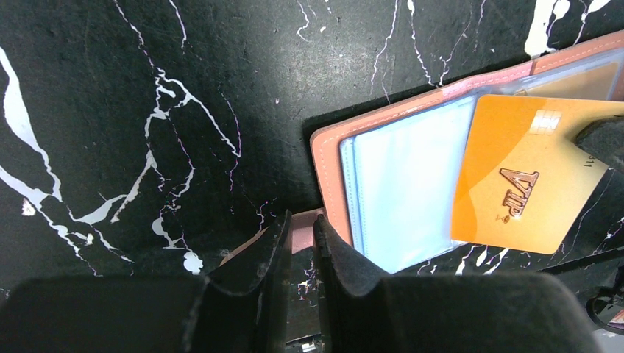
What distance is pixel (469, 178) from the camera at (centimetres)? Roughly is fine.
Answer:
The depth is 15 cm.
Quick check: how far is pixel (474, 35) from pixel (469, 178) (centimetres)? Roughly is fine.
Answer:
Roughly 6 cm in a straight line.
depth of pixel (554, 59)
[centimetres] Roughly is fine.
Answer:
About 14 cm.
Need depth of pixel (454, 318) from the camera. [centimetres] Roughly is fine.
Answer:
Maybe 3 cm.
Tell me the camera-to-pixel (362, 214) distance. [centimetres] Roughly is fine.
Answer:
15 cm.
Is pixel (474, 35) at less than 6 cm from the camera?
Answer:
No.
